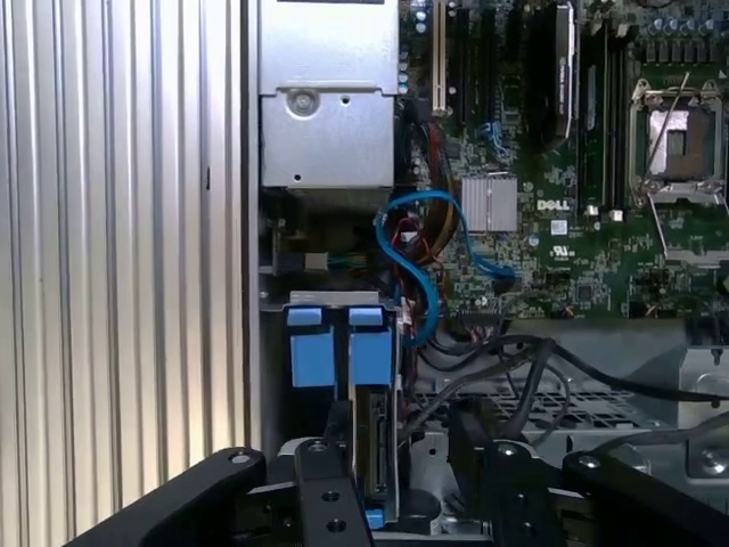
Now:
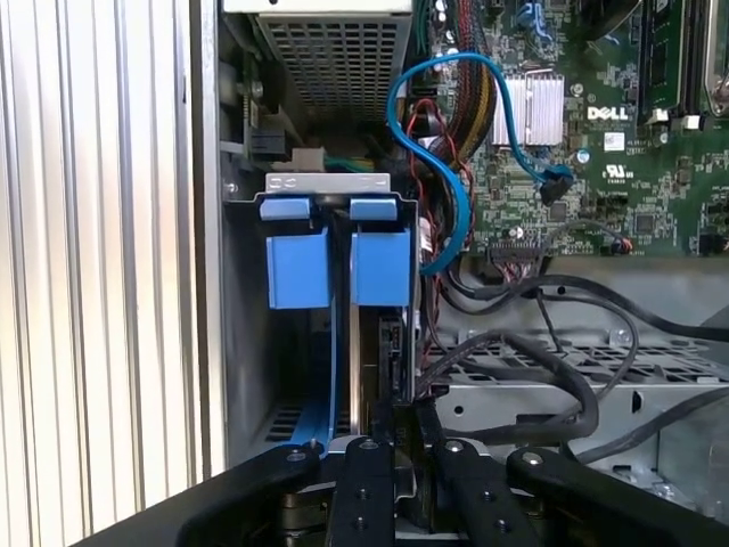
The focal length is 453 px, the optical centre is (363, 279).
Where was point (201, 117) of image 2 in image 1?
[247, 258]
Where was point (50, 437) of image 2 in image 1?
[90, 471]
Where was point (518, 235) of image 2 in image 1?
[483, 303]
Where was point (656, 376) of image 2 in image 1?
[586, 422]
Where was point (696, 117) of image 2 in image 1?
[620, 212]
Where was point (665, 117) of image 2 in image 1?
[596, 212]
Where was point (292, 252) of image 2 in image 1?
[308, 346]
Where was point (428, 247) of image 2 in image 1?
[409, 321]
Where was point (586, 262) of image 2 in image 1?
[538, 323]
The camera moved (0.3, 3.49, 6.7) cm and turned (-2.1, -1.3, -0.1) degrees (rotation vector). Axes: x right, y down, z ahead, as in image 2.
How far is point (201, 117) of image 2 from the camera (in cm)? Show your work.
In image 1: (247, 258)
Lens distortion: small
Corrected for the turn = (247, 258) rotated by (2.1, 1.3, 0.1) degrees = (258, 241)
Disparity in y = 241 - 117 = 124 px
Pixels from centre = 241 - 279 = -38 px
Depth = (focal length * move down - pixels from centre * move ahead) / disparity = (453 * 3.49 - (-38) * 6.7) / 124 = (1580.97 - (-254.6)) / 124 = 1835.57 / 124 = 14.8 cm
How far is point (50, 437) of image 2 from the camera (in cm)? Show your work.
In image 1: (90, 471)
Lens distortion: small
Corrected for the turn = (90, 471) rotated by (2.1, 1.3, 0.1) degrees = (107, 449)
Disparity in x = 107 - 50 = 57 px
Pixels from centre = 107 - 363 = -256 px
Depth = (focal length * move right - pixels from centre * move ahead) / disparity = (453 * 0.3 - (-256) * 6.7) / 57 = (135.9 - (-1715.2)) / 57 = 1851.1 / 57 = 32.5 cm
